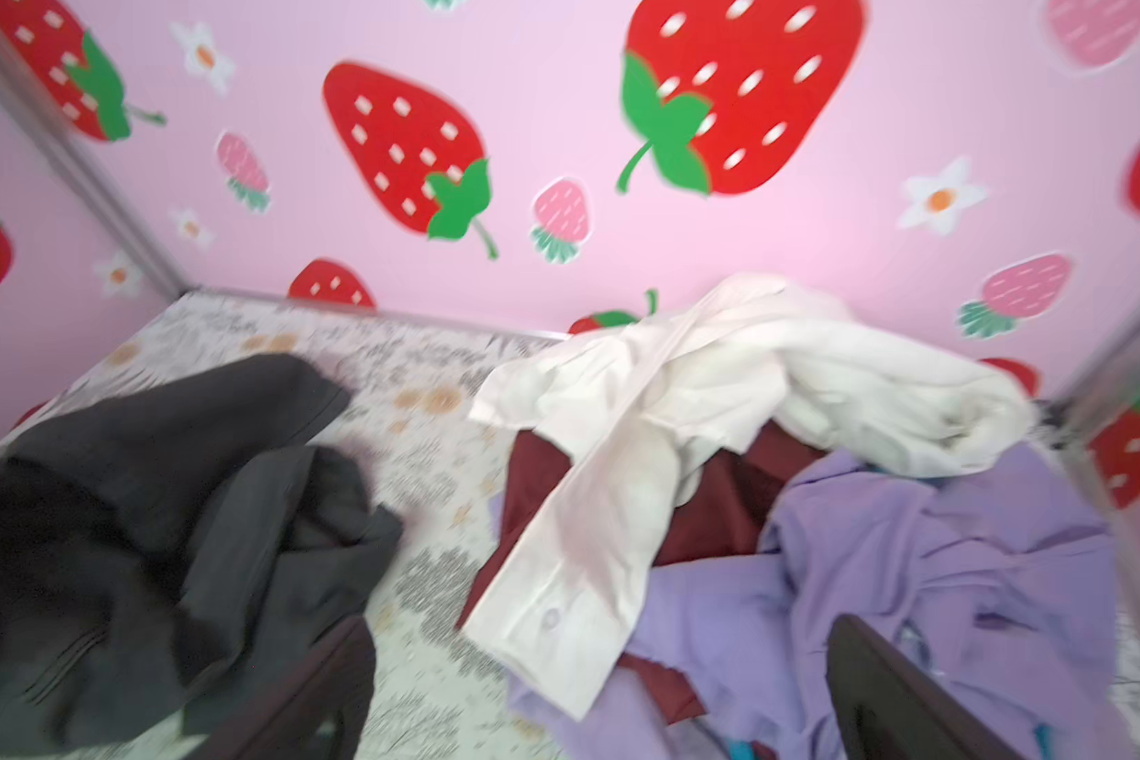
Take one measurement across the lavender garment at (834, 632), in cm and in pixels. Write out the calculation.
True size ≈ 34.6 cm
Opposite edges: (631, 640), (1114, 622)
Apparent size = √((1114 - 631)² + (640 - 622)²) = 483 px
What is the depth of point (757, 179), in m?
0.422
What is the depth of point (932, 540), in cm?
28.8
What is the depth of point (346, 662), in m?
0.085
